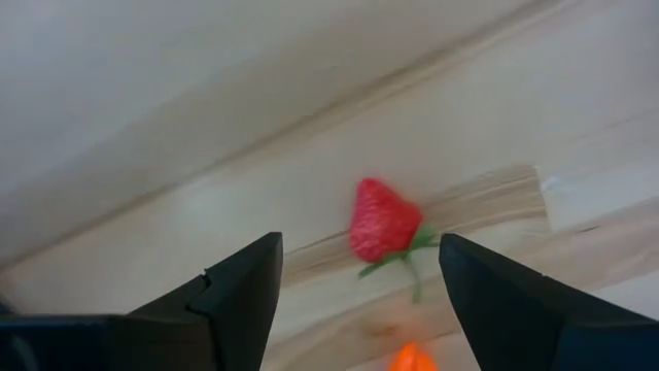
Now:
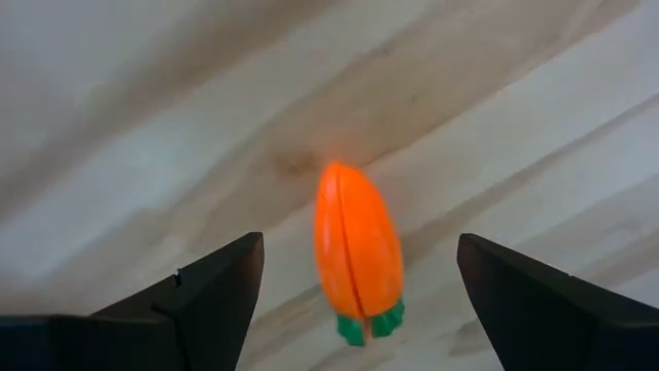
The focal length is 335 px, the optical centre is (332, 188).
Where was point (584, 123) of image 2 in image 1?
hidden
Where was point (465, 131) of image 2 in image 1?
hidden
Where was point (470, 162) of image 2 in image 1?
hidden
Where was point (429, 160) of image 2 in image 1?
hidden
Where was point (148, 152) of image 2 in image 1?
hidden
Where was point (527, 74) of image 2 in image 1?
hidden
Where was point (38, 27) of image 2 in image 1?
[227, 224]
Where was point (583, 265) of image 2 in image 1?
out of view
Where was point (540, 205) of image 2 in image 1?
out of view
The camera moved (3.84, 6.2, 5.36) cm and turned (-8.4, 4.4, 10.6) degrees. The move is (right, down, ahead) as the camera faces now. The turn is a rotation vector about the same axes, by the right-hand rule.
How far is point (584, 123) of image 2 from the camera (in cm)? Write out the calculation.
Match in image 1: hidden, so can't triangulate
Depth ≈ 18.1 cm
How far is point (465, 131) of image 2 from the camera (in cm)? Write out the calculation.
Match in image 1: hidden, so can't triangulate
Depth ≈ 17.1 cm
